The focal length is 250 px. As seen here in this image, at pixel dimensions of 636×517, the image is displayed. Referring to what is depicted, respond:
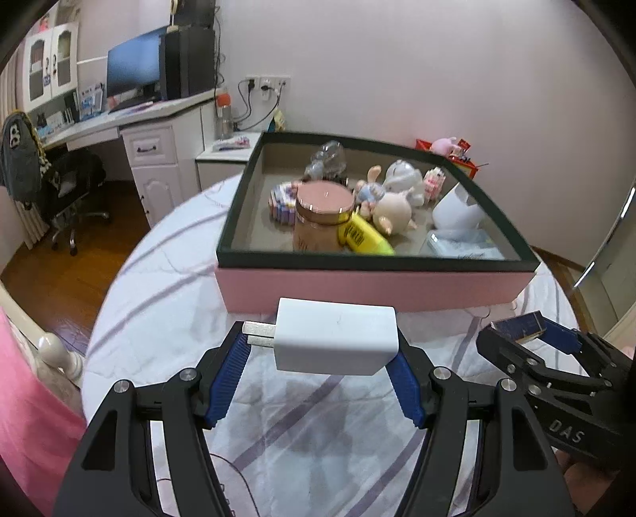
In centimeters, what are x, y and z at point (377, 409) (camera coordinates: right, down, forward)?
(4.0, 9.1, 12.8)

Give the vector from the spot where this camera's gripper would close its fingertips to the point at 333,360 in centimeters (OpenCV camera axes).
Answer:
(0.9, 0.6, -3.5)

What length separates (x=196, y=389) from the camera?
66mm

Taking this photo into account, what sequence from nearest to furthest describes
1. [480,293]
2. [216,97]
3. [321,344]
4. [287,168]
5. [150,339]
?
[321,344] → [150,339] → [480,293] → [287,168] → [216,97]

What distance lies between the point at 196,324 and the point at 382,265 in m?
0.13

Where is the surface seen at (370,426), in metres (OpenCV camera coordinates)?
(0.035, 0.098, 0.120)

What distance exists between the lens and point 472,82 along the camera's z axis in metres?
0.85

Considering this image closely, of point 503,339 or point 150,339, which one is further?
point 150,339

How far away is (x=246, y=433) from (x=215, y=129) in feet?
4.49

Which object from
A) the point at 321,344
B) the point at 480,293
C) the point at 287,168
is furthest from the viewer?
the point at 287,168

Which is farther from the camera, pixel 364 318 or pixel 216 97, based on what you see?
pixel 216 97

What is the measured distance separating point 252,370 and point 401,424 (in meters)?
0.10

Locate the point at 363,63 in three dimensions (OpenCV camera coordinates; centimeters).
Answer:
(26.0, -101.0, 92.5)

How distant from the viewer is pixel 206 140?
105.1 centimetres

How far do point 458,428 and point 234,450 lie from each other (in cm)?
11.5

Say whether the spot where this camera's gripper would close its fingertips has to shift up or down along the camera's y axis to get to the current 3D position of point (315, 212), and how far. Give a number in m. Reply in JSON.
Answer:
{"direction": "up", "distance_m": 0.070}

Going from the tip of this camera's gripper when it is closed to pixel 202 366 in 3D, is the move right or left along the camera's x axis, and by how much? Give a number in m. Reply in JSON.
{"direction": "left", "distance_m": 0.039}

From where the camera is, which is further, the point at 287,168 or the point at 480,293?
the point at 287,168

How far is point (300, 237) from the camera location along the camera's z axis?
0.646ft

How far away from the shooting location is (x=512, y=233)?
0.20 meters

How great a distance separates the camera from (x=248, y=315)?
6.58 inches

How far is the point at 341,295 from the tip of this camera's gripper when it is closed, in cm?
3.6

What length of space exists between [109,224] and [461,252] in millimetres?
1887

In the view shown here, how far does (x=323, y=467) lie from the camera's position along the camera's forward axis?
0.327ft

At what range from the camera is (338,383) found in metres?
0.14

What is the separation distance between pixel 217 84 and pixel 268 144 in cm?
119.8

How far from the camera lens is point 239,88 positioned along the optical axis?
1.06 m
